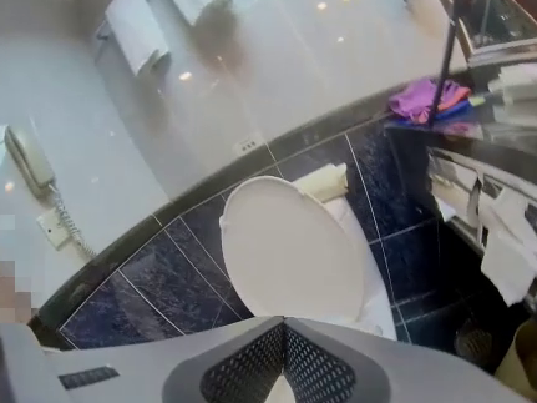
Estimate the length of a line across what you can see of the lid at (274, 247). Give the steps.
Real span ~ 34.5 cm
Edges: (223, 243), (359, 254)
Apparent span = sqrt((359 - 223)**2 + (254 - 243)**2) = 136 px
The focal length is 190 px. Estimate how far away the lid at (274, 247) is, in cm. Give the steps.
Distance = focal length * real span / apparent span = 190 * 34.5 / 136 = 48.2 cm
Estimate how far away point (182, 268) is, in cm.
64.8
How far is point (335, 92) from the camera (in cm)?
45.5
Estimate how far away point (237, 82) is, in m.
0.467
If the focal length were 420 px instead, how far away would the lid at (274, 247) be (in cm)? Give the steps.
Distance = focal length * real span / apparent span = 420 * 34.5 / 136 = 106.5 cm
